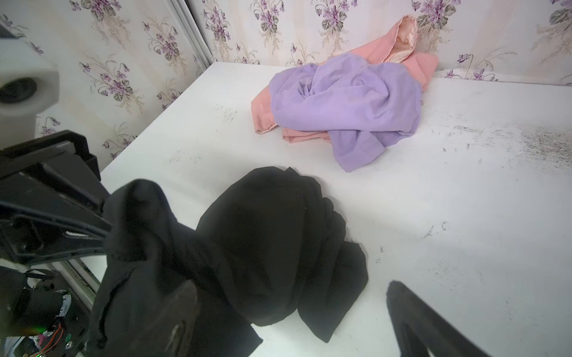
Operator: Width of the lavender cloth at (348,97) please. (Unit: cm)
Robot: 26.1 cm wide.
Operator: The salmon-pink cloth at (392,48) — depth, in cm?
Robot: It's about 44.3 cm away.
Operator: Could you estimate how far the lavender cloth at (348,97) is from the camera, in cm?
Robot: That's 36.6 cm.
